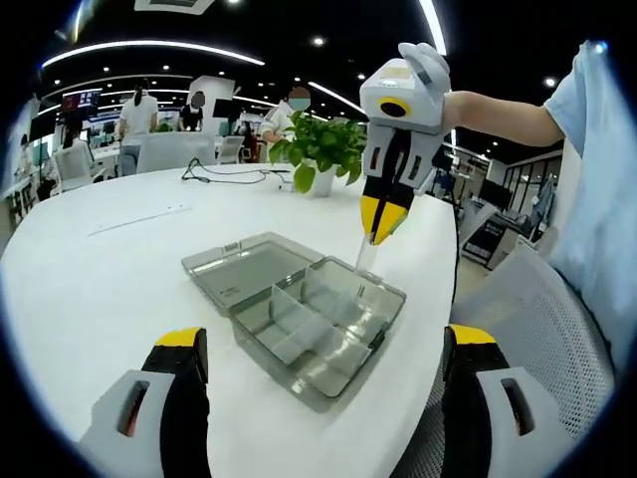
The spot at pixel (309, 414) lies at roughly 12.6 cm from the camera.
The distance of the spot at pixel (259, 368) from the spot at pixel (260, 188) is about 64.2 cm.
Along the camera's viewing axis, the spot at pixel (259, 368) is 15.8 cm out.
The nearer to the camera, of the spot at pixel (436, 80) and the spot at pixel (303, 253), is the spot at pixel (436, 80).
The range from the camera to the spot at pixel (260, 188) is 70.5 cm.
